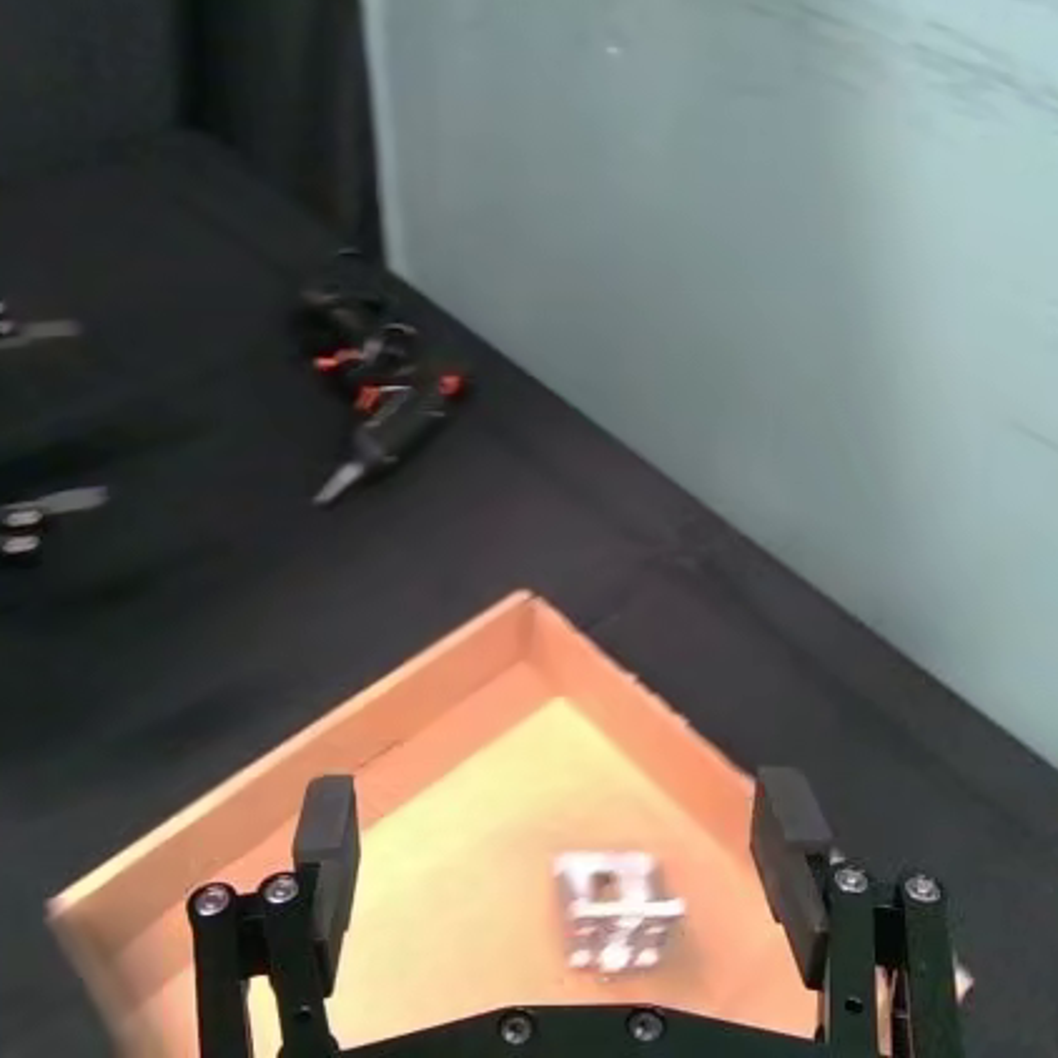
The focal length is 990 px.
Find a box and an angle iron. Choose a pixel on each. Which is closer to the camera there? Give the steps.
Box: at (472, 858), depth: about 35.6 cm
Angle iron: at (615, 911), depth: about 30.6 cm
Depths: 30.6 < 35.6
Closer: angle iron
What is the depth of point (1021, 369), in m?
0.603
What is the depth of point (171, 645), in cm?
41.9
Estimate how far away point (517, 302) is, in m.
0.993
